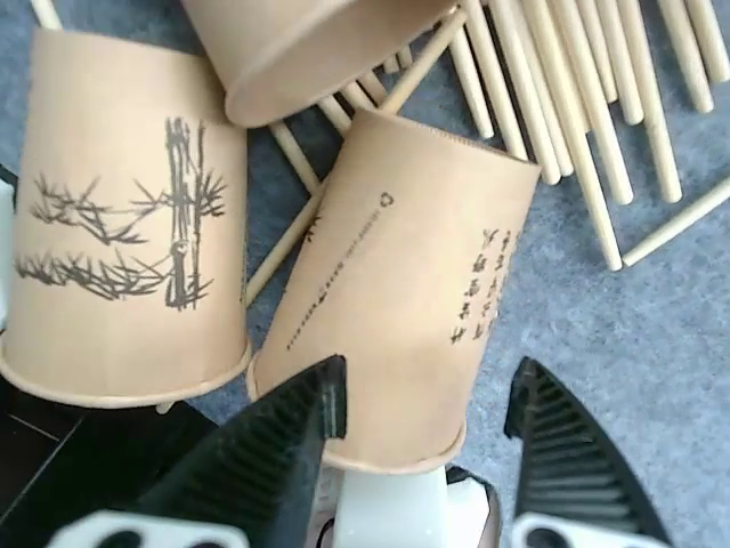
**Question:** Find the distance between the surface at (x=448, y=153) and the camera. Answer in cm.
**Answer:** 12.0

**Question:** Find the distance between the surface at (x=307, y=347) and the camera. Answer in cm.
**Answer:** 13.8

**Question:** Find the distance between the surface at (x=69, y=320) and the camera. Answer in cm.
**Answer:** 12.8

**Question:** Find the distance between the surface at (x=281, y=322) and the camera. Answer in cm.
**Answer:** 14.7

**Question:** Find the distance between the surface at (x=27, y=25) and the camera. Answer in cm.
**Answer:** 16.4

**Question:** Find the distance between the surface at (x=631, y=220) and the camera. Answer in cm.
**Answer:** 18.6

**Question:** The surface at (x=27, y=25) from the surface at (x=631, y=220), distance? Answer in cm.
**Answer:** 21.4

